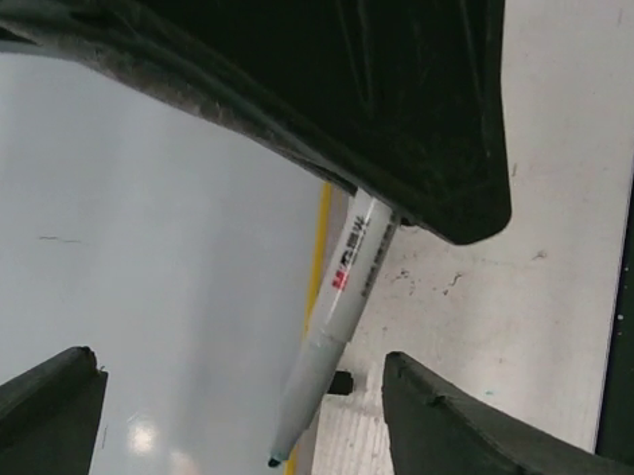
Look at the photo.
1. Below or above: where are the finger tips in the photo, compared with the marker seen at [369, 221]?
below
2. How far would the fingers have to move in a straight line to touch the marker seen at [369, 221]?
5.4 centimetres
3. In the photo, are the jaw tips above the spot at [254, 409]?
yes
